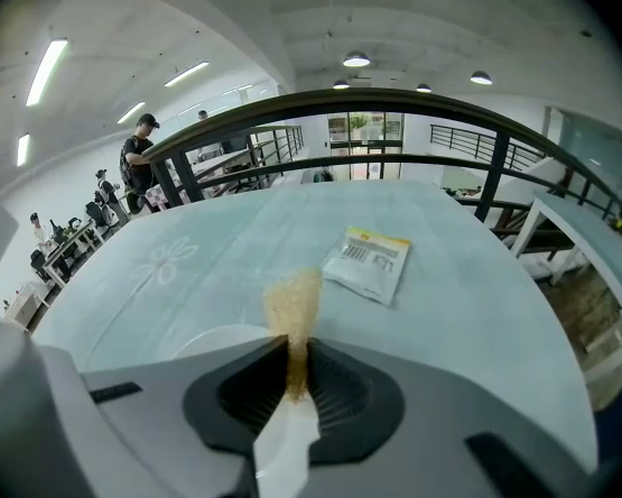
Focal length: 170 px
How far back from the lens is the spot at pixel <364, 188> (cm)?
38.2 centimetres

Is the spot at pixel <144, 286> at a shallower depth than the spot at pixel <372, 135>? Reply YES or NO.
YES

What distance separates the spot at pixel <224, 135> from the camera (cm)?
50.0 centimetres

